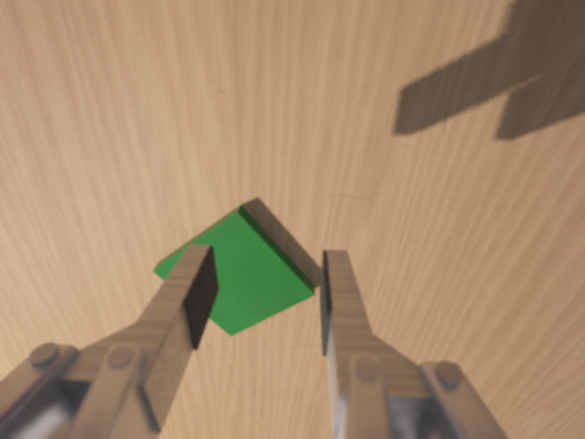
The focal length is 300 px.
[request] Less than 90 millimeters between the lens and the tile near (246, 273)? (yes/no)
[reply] no
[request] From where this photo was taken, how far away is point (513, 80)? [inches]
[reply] I'd say 4.8 inches.
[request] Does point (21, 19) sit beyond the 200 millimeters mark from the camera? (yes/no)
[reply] no
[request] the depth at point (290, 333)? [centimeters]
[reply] Approximately 20.7 centimeters.
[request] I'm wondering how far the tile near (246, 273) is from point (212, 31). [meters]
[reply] That's roughly 0.117 meters.
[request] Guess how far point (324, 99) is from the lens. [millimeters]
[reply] The depth is 130 millimeters.
